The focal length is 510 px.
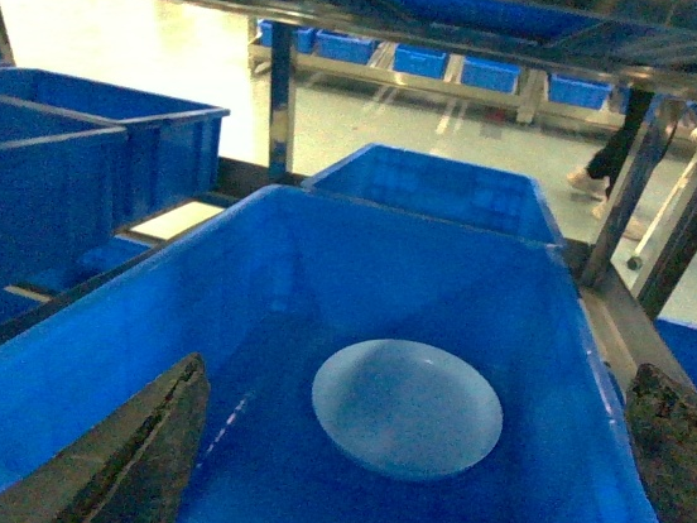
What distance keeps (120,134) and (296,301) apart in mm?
353

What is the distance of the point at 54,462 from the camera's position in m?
0.071

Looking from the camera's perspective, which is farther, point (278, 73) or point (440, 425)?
point (278, 73)

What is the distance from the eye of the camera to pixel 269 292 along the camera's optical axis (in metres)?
0.609

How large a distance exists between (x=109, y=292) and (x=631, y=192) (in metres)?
0.861

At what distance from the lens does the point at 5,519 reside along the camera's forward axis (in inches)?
2.47

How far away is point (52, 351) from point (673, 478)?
0.984 ft

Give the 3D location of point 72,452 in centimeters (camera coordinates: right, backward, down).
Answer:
(-3.9, -7.3, 2.7)

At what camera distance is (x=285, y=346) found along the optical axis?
58.1 centimetres

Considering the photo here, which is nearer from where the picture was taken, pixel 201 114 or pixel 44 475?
pixel 44 475

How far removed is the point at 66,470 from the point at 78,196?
2.331ft

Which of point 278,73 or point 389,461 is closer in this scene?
point 389,461

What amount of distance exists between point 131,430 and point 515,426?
0.465 m

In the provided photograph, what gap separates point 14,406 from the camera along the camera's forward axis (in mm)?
267

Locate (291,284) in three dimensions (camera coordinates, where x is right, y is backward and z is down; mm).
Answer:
(-71, -626, 29)

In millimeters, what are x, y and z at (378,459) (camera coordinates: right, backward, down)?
(26, -447, 175)

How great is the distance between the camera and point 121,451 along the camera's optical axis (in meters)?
0.073

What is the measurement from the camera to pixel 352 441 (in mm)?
465

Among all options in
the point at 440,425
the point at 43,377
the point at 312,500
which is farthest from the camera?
the point at 440,425

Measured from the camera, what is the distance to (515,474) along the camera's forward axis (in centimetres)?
43.3

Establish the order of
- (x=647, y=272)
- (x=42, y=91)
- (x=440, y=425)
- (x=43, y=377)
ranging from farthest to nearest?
(x=42, y=91), (x=647, y=272), (x=440, y=425), (x=43, y=377)

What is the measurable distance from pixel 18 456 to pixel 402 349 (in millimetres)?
386

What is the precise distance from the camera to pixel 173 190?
0.981m
